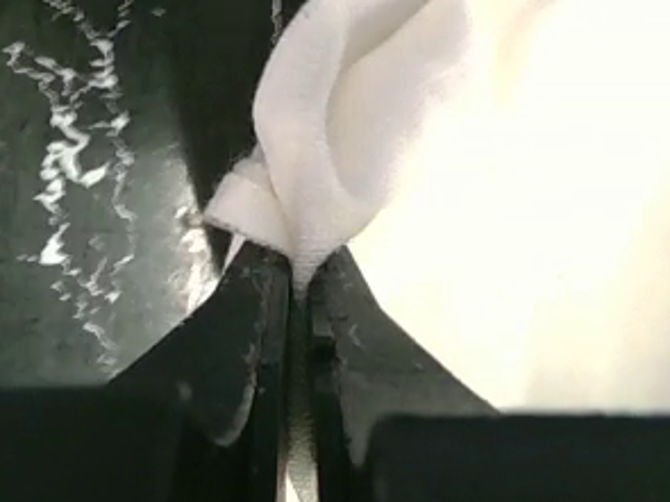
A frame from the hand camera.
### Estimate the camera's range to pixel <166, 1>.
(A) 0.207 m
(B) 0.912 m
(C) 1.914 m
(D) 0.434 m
(A) 0.207 m

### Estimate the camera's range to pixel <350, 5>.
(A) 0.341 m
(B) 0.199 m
(B) 0.199 m

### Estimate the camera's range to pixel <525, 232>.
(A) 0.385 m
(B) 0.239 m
(B) 0.239 m

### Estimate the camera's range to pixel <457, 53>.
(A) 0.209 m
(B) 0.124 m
(A) 0.209 m

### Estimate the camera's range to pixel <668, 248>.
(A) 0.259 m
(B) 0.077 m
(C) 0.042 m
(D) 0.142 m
(A) 0.259 m

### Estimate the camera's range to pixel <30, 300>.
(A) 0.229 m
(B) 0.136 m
(A) 0.229 m

